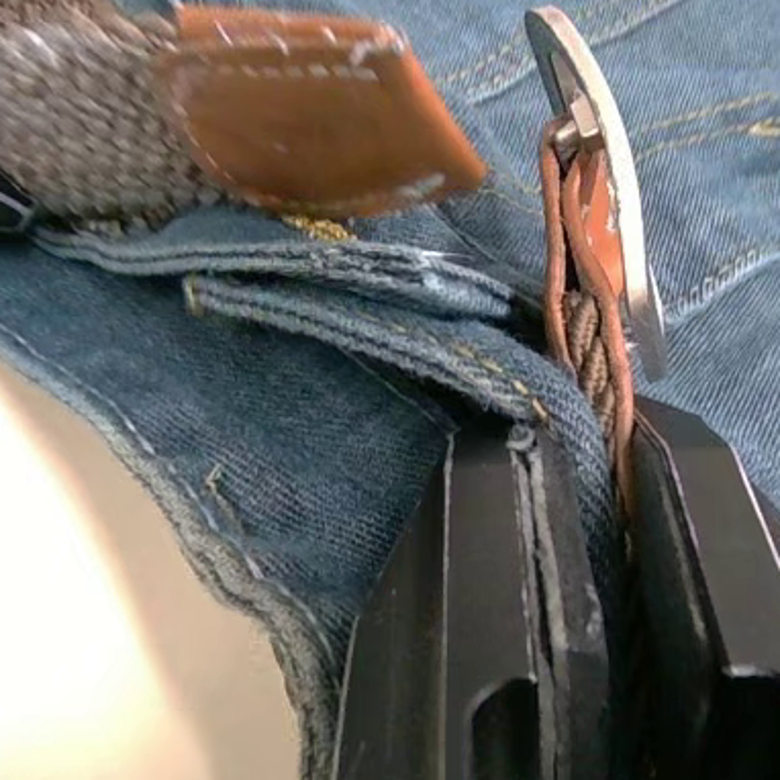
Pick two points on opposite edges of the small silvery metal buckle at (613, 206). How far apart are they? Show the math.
Actual span ~ 4.7 cm
Endpoints: (547, 7), (665, 362)
Apparent span = sqrt((665 - 547)**2 + (362 - 7)**2) = 374 px
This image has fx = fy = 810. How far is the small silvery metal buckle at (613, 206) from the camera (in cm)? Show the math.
Distance from the camera = focal length * actual span / apparent span = 810 * 4.7 / 374 = 10.2 cm
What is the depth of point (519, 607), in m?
0.06
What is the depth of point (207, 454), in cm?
10.2
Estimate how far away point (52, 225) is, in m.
0.12
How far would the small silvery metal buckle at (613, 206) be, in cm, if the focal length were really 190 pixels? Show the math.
Distance from the camera = focal length * actual span / apparent span = 190 * 4.7 / 374 = 2.4 cm
